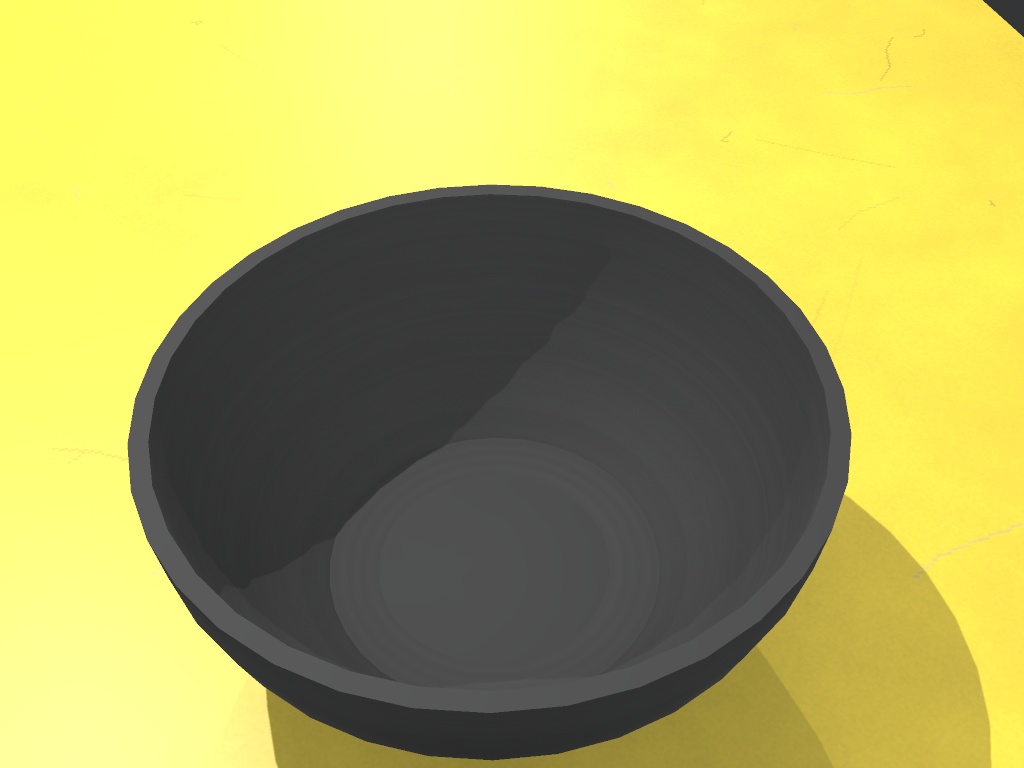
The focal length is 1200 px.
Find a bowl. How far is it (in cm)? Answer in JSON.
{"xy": [490, 466], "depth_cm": 22.9}
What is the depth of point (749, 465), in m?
0.20
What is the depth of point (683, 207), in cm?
29.4
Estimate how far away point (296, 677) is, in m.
0.15
